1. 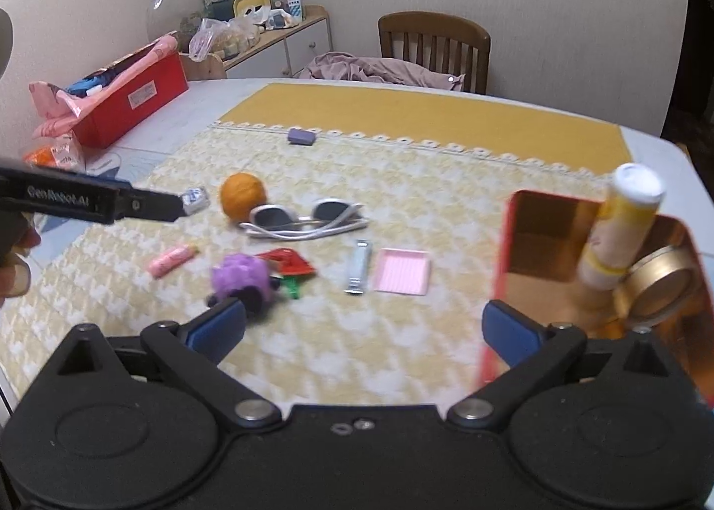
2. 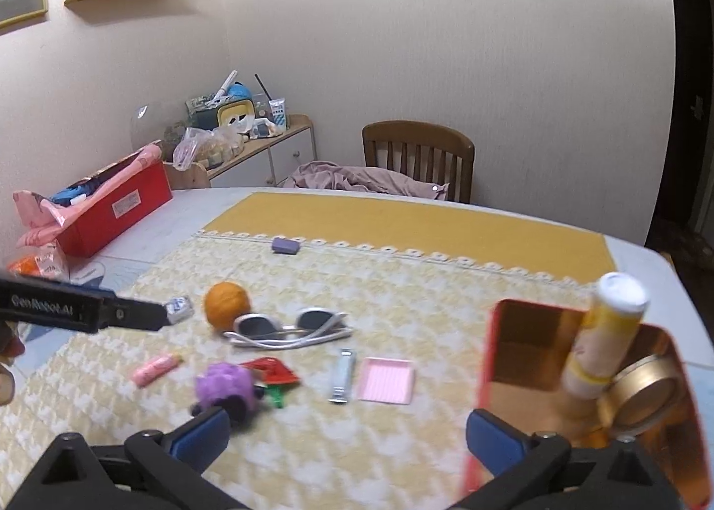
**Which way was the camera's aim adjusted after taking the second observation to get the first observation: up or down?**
Down

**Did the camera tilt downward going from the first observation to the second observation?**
No

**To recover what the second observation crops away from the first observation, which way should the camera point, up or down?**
Down

